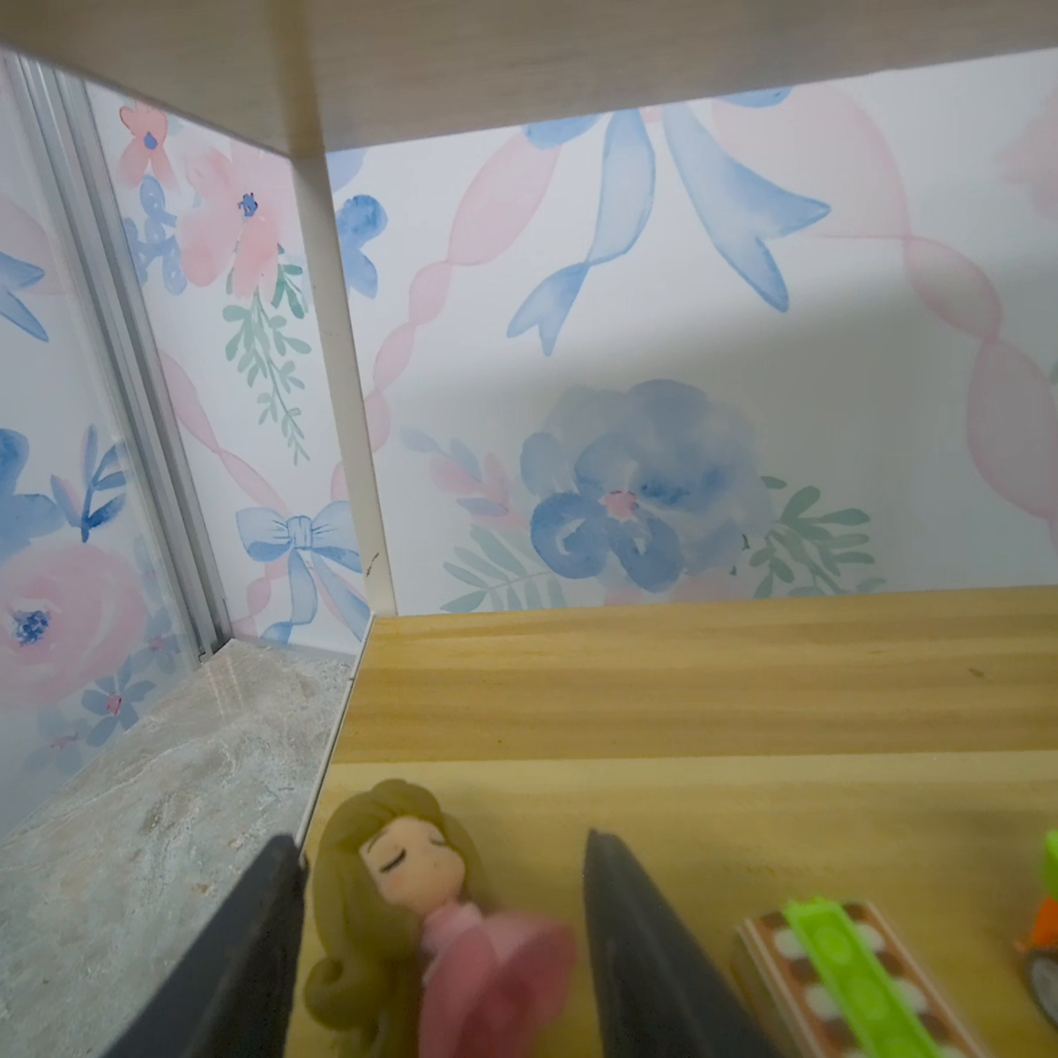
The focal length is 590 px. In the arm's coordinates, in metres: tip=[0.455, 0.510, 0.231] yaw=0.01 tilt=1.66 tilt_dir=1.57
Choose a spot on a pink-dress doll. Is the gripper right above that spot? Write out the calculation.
Pink-dress doll: pixel (420, 915)
Where the gripper would land: (448, 959)
Error right in the picture: about -0.006 m
Error up in the picture: about 0.010 m
Picture right, in the arm's axes = (cos(yaw), sin(yaw)) = (cos(0.01), sin(0.01)) = (1.000, 0.010)
Picture up, in the arm's axes = (-sin(yaw), cos(yaw)) = (-0.010, 1.000)
Move = error right * picture right + error up * picture up = -0.006 * (1.000, 0.010) + 0.010 * (-0.010, 1.000) = (-0.006, 0.010) m
New position = tip + move = (0.455, 0.510) + (-0.006, 0.010) = (0.449, 0.520) m
Distance to move = sqrt((-0.006)^2 + 0.010^2) = 0.012 m
Lined up (within 0.02 m)? 0.012 < 0.02, so yes
